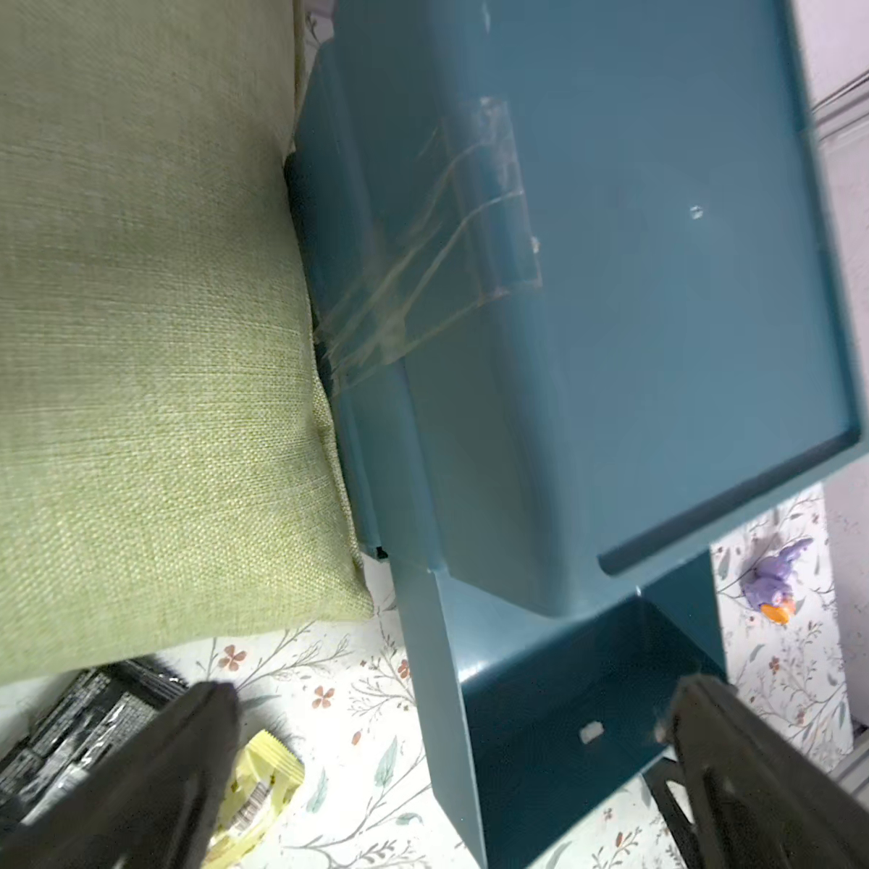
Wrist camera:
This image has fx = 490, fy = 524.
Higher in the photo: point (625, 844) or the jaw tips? The jaw tips are higher in the photo.
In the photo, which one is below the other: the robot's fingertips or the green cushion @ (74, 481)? The robot's fingertips appear below the green cushion @ (74, 481) in the photo.
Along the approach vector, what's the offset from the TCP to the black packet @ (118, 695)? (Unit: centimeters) Roughly 10.4 centimeters ahead of the tips.
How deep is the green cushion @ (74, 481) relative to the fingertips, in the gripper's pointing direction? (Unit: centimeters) Approx. 7.4 centimeters.
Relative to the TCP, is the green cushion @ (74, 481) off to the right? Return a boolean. false
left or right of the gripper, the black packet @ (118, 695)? Left, as far as I can tell.
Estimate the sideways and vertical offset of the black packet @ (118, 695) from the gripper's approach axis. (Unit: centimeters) Go 18.0 centimeters to the left and 14.0 centimeters down.
